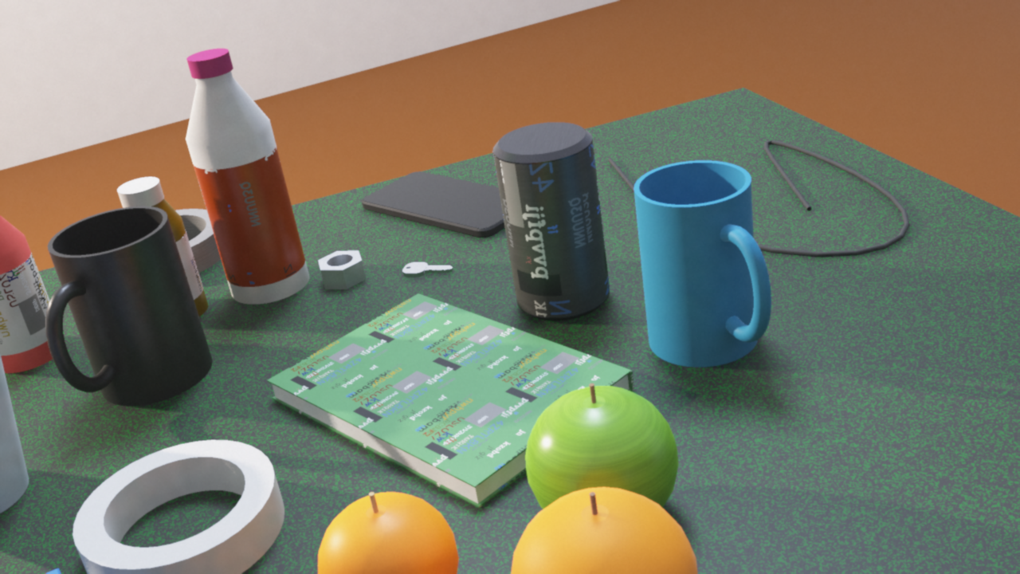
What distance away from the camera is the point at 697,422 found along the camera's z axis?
0.63m

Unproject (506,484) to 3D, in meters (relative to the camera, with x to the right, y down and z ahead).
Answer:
(-0.002, 0.108, 0.602)

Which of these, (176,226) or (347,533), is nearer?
(347,533)

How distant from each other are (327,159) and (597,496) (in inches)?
121.95

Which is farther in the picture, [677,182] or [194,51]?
[194,51]

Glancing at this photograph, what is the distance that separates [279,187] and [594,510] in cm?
45.2

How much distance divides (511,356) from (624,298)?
115mm

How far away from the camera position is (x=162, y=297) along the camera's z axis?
71.5 centimetres

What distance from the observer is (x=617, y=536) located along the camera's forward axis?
44.6cm

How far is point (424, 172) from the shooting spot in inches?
40.10

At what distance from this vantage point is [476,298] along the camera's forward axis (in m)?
0.80

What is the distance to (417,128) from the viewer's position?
360.9 cm

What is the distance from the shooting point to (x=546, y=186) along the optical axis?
27.74 inches

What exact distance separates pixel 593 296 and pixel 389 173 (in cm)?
259.1

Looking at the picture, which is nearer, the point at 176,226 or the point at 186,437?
the point at 186,437

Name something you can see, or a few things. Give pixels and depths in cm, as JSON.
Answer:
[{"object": "mug", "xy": [701, 263], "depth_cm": 64.6}, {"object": "bottle", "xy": [243, 185], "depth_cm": 80.0}]

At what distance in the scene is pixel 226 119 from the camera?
78.4 cm

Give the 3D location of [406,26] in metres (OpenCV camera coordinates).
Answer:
(-0.406, -1.024, 4.345)
